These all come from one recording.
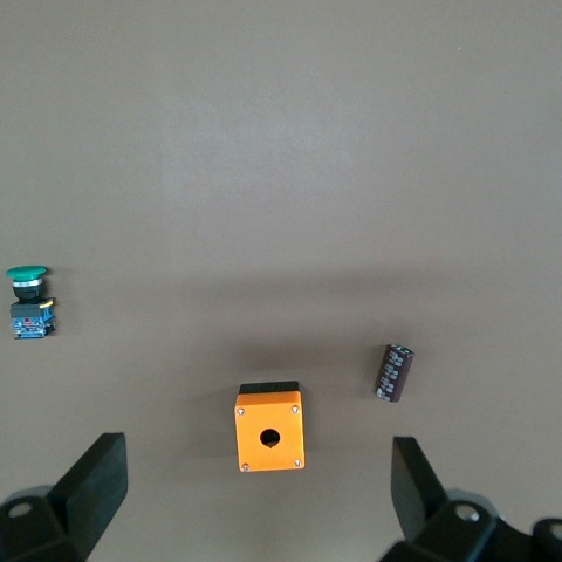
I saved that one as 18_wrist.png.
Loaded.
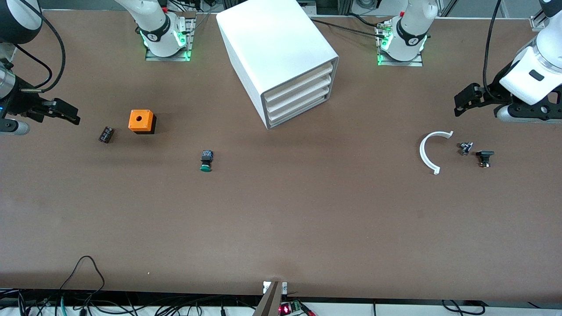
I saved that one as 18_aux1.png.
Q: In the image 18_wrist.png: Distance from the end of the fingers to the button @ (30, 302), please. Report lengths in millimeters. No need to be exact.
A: 437 millimetres
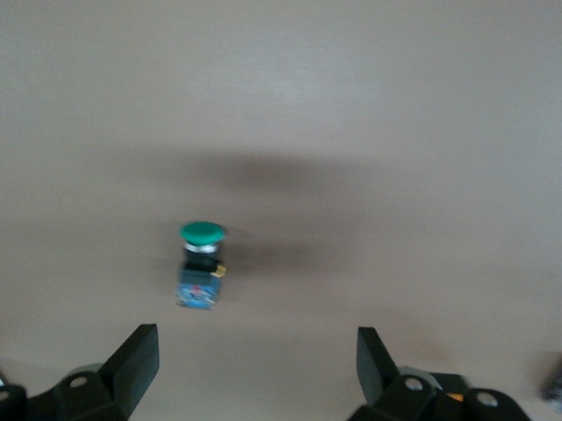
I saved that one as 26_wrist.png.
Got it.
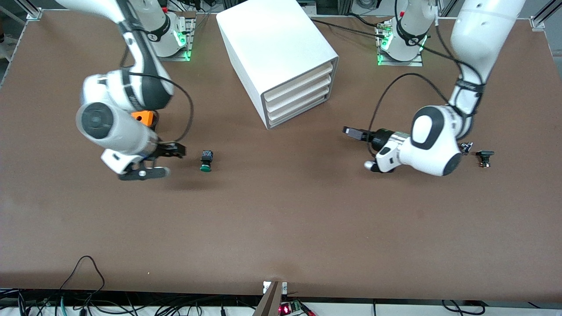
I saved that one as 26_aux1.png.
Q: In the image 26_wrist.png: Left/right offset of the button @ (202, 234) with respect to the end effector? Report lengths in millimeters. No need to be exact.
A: left 61 millimetres
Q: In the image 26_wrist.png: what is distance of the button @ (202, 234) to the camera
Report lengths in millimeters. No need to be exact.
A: 310 millimetres
